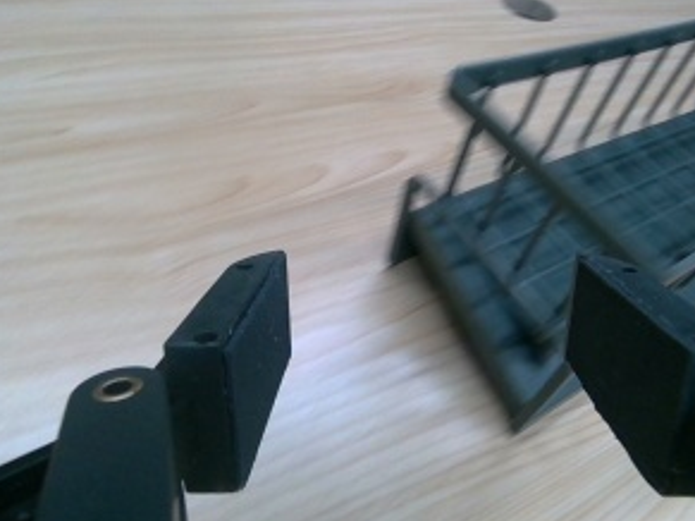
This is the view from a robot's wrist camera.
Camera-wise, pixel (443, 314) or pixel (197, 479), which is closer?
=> Pixel (197, 479).
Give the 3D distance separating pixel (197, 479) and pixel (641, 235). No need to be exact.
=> 244 mm.
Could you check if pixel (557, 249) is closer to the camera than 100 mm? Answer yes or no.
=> No.
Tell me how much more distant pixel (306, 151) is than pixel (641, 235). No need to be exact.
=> 44 mm.
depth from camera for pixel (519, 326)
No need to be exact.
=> 205 mm.
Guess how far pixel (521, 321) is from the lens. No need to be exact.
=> 206 mm.
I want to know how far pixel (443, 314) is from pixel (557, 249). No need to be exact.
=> 60 mm.
